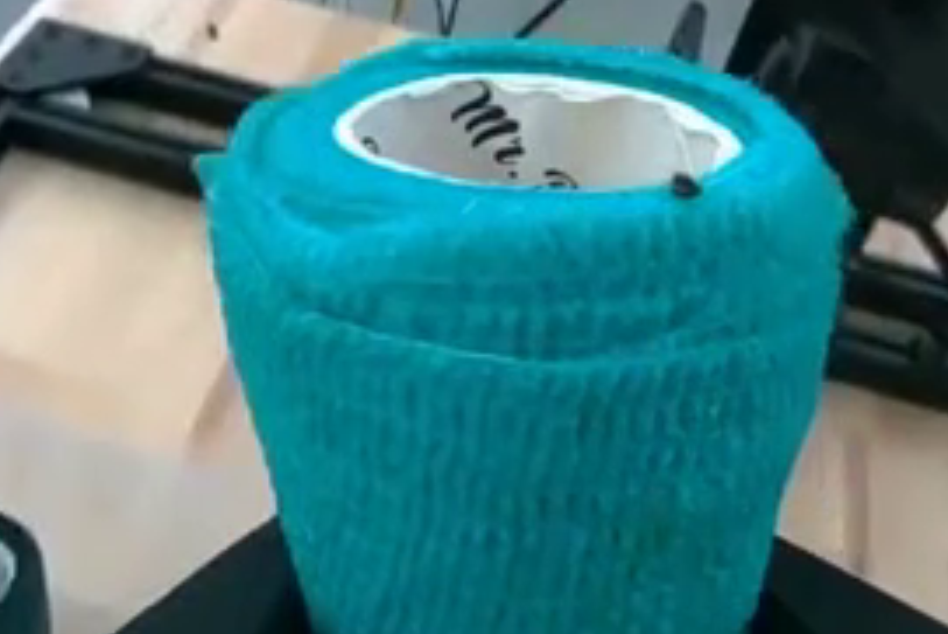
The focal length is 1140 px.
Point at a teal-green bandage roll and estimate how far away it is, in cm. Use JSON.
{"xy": [529, 218], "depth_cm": 6.3}
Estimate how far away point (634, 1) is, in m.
2.228
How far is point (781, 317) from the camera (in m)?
0.068
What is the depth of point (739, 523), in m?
0.075
